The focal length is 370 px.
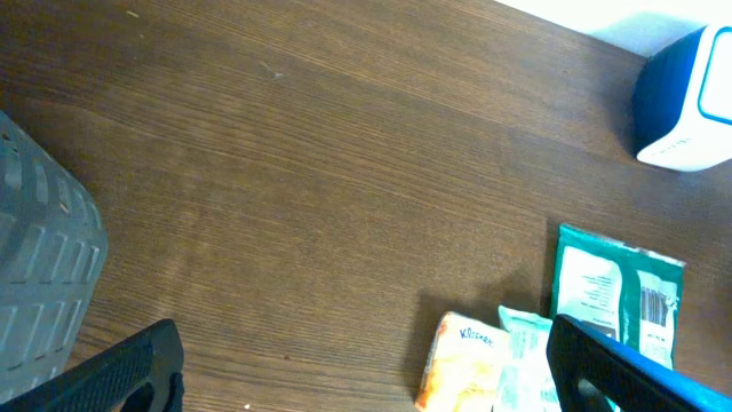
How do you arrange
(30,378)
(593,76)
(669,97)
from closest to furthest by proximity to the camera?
1. (30,378)
2. (669,97)
3. (593,76)

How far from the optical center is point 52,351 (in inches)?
8.30

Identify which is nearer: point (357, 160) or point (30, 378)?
point (30, 378)

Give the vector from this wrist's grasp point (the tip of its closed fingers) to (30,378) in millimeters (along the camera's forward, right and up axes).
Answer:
(97, -175, -56)

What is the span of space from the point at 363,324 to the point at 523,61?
31.9cm

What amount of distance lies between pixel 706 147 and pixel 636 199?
0.252 ft

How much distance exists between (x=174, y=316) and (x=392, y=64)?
28.6 cm

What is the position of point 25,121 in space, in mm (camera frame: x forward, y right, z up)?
(272, -253, 63)

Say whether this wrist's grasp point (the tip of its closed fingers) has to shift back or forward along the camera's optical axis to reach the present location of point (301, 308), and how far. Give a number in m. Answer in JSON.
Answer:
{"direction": "forward", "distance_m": 0.192}

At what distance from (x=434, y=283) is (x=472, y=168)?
4.53 inches

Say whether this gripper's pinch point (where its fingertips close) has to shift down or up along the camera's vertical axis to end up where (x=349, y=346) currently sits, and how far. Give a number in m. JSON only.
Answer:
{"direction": "down", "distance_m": 0.075}

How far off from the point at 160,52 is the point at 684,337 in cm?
55.4

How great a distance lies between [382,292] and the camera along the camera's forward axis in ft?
1.000

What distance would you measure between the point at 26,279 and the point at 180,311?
0.364ft

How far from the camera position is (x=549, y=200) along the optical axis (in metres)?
0.363

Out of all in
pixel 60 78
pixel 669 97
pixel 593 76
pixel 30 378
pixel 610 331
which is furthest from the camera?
pixel 593 76

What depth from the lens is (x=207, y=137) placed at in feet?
0.987

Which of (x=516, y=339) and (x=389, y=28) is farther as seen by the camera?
(x=389, y=28)

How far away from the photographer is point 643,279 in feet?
1.145

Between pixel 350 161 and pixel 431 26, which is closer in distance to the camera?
pixel 350 161

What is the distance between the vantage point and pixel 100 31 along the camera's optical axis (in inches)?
11.83

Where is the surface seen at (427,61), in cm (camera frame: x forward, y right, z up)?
(36.8, 6.0, 14.5)

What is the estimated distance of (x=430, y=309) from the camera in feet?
1.019

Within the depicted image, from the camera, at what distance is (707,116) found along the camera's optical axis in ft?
1.137

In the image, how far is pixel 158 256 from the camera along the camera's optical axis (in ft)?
0.894

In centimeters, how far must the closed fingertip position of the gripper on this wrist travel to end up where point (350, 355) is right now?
20.9

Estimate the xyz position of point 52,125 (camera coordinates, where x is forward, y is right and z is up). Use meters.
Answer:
(0.276, -0.237, 0.061)
